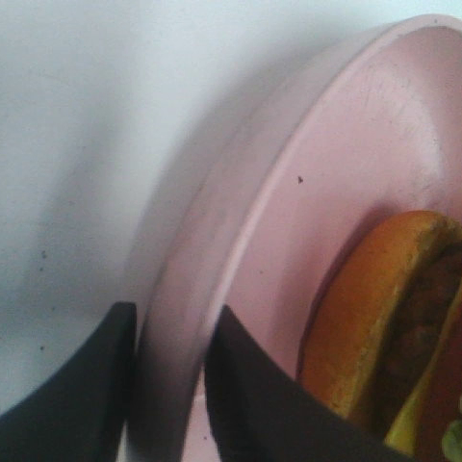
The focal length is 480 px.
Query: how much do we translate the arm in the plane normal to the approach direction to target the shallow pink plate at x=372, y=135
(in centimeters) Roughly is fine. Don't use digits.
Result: right by six centimetres / up by four centimetres
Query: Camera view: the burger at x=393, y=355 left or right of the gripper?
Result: right
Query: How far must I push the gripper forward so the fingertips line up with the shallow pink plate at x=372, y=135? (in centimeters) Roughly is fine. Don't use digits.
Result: five centimetres
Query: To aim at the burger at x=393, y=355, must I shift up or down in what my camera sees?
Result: down
